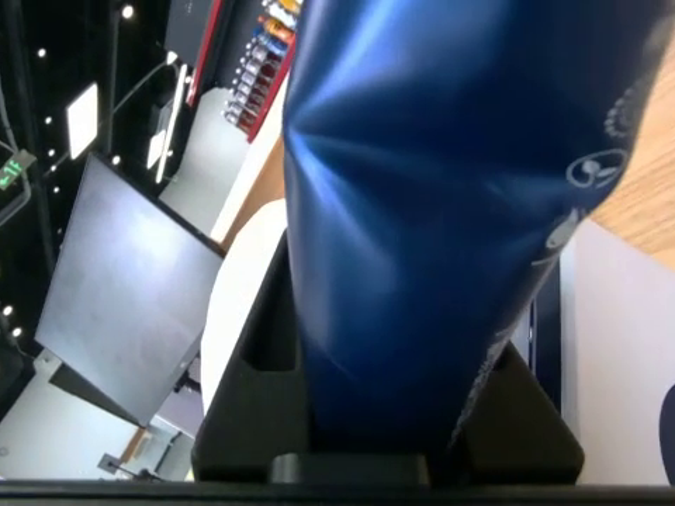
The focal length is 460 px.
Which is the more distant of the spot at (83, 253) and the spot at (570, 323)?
the spot at (83, 253)

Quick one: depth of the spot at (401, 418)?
~6.7 cm

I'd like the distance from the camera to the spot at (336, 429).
~7.1 cm

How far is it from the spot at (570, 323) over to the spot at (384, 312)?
~7.7 cm

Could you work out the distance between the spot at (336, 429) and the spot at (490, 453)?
~2.3 cm

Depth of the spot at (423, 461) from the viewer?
~6.6 cm

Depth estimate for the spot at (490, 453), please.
~6.8 cm

